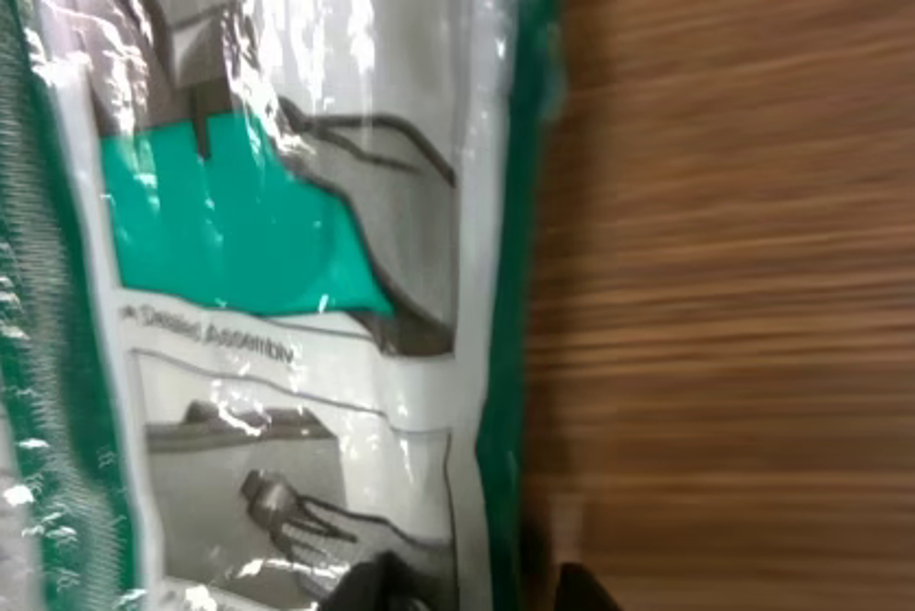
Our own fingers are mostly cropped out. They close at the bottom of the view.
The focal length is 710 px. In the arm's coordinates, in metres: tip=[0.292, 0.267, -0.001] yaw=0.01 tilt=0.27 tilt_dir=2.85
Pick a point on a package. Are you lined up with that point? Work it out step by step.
Package: pixel (158, 158)
Spot straight below the gripper: (475, 579)
Offset right in the picture ~ -0.042 m
Offset up in the picture ~ 0.055 m
Picture right, in the arm's axes = (cos(yaw), sin(yaw)) = (cos(0.01), sin(0.01)) = (1.000, 0.010)
Picture up, in the arm's axes = (-sin(yaw), cos(yaw)) = (-0.010, 1.000)
Move = offset right * picture right + offset up * picture up = -0.042 * (1.000, 0.010) + 0.055 * (-0.010, 1.000) = (-0.043, 0.055) m
Target = tip + move = (0.292, 0.267) + (-0.043, 0.055) = (0.249, 0.322) m
Length of the move = sqrt((-0.043)**2 + 0.055**2) = 0.070 m
Lined up (within 0.02 m)? 0.070 >= 0.02, so no
